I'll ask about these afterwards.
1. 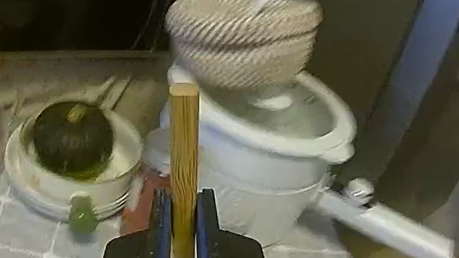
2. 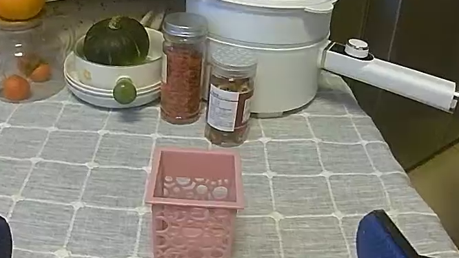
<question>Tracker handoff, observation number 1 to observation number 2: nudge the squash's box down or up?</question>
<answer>up</answer>
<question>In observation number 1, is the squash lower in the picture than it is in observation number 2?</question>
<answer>yes</answer>
